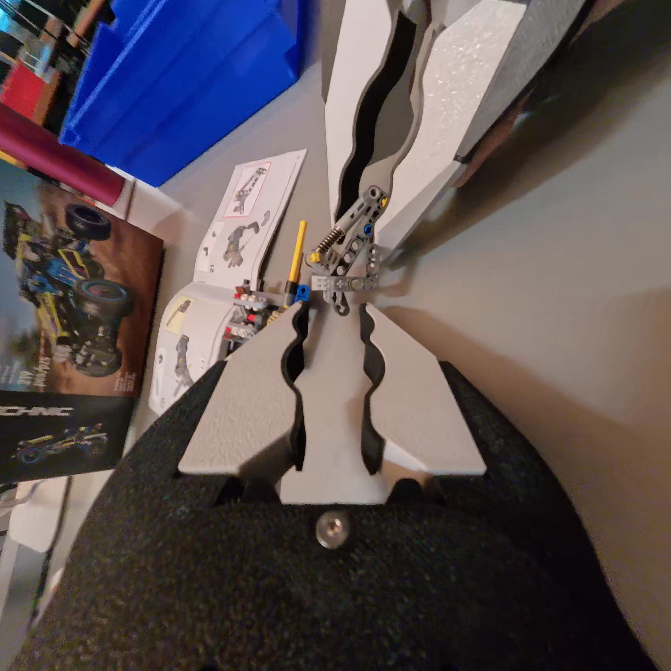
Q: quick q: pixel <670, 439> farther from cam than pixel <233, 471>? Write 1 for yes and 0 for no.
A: 1
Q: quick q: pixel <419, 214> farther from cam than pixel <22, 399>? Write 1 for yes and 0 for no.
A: 0
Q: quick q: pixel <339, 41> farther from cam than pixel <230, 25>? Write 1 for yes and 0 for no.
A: 0
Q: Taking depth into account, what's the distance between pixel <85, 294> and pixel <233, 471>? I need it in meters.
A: Approximately 0.306 m.
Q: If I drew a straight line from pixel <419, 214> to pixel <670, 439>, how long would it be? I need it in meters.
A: That's roughly 0.124 m.
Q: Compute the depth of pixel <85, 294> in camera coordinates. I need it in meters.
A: 0.268 m from the camera.
